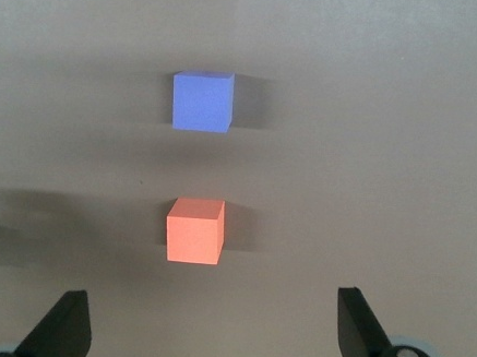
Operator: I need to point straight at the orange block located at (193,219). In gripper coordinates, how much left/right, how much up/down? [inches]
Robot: Left by 1.7 inches; down by 2.8 inches
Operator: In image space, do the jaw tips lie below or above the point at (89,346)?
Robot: Above
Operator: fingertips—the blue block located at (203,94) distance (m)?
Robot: 0.313 metres
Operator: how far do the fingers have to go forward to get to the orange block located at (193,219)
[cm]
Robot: 33.1 centimetres
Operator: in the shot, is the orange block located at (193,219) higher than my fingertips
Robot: Yes
